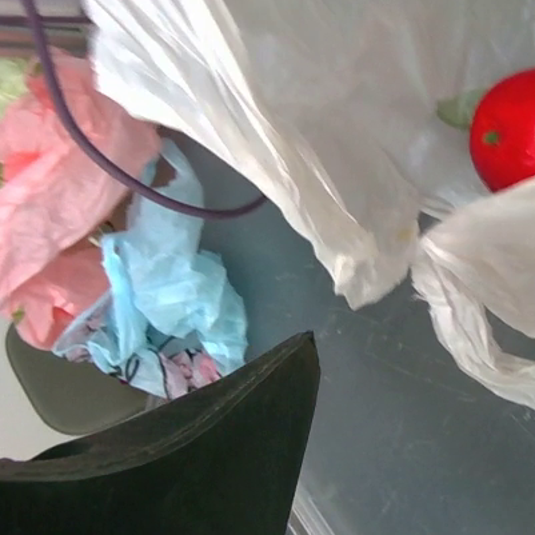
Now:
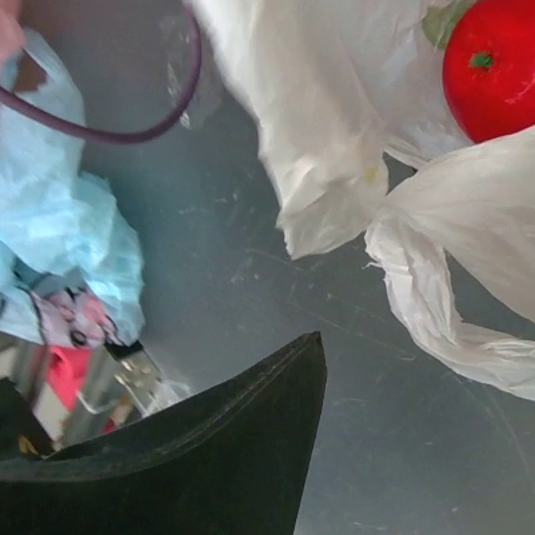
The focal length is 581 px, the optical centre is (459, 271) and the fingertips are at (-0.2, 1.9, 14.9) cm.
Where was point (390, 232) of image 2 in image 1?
[427, 269]
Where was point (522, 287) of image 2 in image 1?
out of view
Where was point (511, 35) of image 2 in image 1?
[511, 114]
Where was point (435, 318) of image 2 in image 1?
[475, 345]
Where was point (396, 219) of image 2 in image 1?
[431, 259]
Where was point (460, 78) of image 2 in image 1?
[478, 151]
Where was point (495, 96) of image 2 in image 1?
[503, 162]
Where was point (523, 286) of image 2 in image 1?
out of view
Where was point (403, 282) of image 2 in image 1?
[444, 313]
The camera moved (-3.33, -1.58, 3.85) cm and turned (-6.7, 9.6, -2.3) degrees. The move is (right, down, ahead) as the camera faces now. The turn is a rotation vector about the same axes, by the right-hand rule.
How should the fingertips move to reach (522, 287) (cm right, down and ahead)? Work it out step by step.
Match in image 1: out of view, so can't triangulate
Depth ≈ 20.5 cm
Right of the camera = (x − centre x) × depth ÷ focal length = (522 − 459) × 20.5 ÷ 581 = 2.2 cm
Down from the camera = (y − centre y) × depth ÷ focal length = (287 − 271) × 20.5 ÷ 581 = 0.6 cm
Offset = (right, down, depth) − fingertips = (2.2, 0.6, 20.5) − (-0.2, 1.9, 14.9) = (2.4, -1.3, 5.6) cm
If I closed now, would that point be between the fingertips? no
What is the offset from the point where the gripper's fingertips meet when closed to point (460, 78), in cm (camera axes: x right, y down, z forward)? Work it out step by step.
Match in image 1: (478, 151)
Lens distortion: small
Corrected for the turn = (478, 151) rotated by (6.7, -9.6, 2.3) degrees = (386, 76)
Parallax in x = 386 − 460 = -74 px
Pixels from centre = 386 − 459 = -73 px
Depth = (focal length × move right − pixels from centre × move ahead) ÷ parallax = (581 × (-3.33) − (-73) × 3.85) ÷ (-74) = (-1934.73 − (-281.05)) ÷ (-74) = -1653.68 ÷ (-74) = 22.3 cm
Right of the camera = (x − centre x) × depth ÷ focal length = (460 − 459) × 22.3 ÷ 581 = 0.0 cm
Down from the camera = (y − centre y) × depth ÷ focal length = (78 − 271) × 22.3 ÷ 581 = -7.4 cm
Offset = (right, down, depth) − fingertips = (0.0, -7.4, 22.3) − (-0.2, 1.9, 14.9) = (0.2, -9.3, 7.4) cm
If I closed now, would that point be between the fingertips? no
